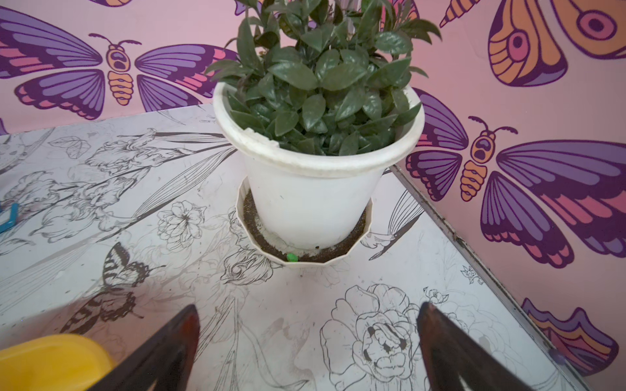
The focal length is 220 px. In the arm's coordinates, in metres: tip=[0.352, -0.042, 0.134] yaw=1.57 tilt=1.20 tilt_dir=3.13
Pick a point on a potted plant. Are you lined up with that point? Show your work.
Potted plant: at (311, 189)
Spot straight below the gripper: (303, 362)
Offset right in the picture ≈ 0.003 m
Offset up in the picture ≈ 0.083 m
Picture right, in the arm's axes = (cos(yaw), sin(yaw)) = (cos(1.57), sin(1.57)) = (0.001, 1.000)
Picture up, in the arm's axes = (-sin(yaw), cos(yaw)) = (-1.000, 0.001)
Move = offset right × picture right + offset up × picture up = 0.003 × (0.001, 1.000) + 0.083 × (-1.000, 0.001) = (-0.083, 0.003) m
Goal = tip + move = (0.352, -0.042) + (-0.083, 0.003) = (0.269, -0.039) m
Distance to move = √((-0.083)² + 0.003²) = 0.083 m
Lined up (within 0.02 m)? 0.083 ≥ 0.02, so no
